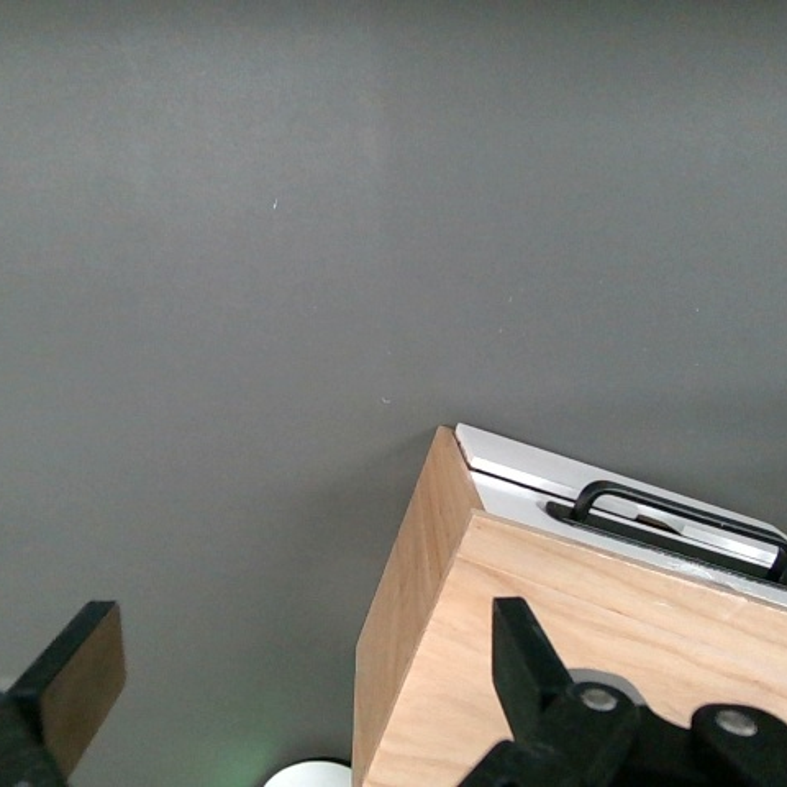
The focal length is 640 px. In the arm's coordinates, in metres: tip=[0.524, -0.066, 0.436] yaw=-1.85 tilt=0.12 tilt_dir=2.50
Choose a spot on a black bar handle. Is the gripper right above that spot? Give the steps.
Black bar handle: pixel (782, 564)
Going straight down, the gripper lands at: (359, 371)
Offset right in the image ≈ 0.308 m
Offset up in the image ≈ -0.120 m
Image right, in the arm's axes = (cos(yaw), sin(yaw)) = (cos(-1.85), sin(-1.85)) = (-0.276, -0.961)
Image up, in the arm's axes = (-sin(yaw), cos(yaw)) = (0.961, -0.276)
Move = offset right * image right + offset up * image up = 0.308 * (-0.276, -0.961) + (-0.120) * (0.961, -0.276) = (-0.200, -0.263) m
Target = tip + move = (0.524, -0.066) + (-0.200, -0.263) = (0.324, -0.329) m
Distance to move = sqrt((-0.200)^2 + (-0.263)^2) = 0.330 m
Lined up (within 0.02 m)? 0.330 >= 0.02, so no
